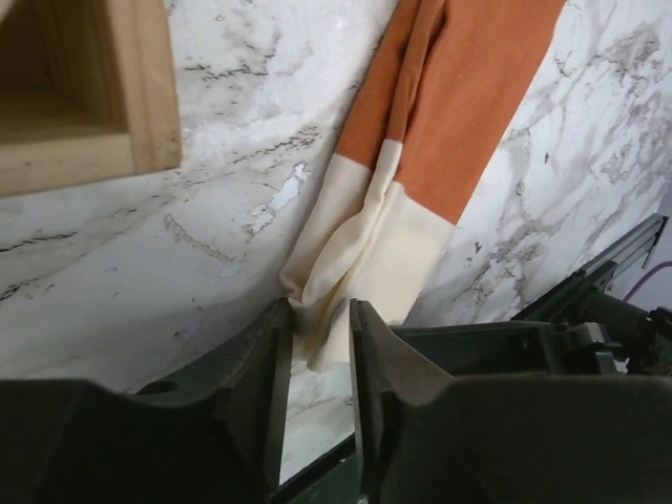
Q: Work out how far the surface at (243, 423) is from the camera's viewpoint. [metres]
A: 0.074 m.
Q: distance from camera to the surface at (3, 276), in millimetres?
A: 92 mm.
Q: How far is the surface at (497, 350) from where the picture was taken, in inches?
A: 7.8 in.
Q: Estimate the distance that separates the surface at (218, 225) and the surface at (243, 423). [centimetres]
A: 6.7 cm.
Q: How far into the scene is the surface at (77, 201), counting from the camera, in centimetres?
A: 9.6 cm.
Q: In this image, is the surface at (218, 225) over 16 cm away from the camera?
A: No.
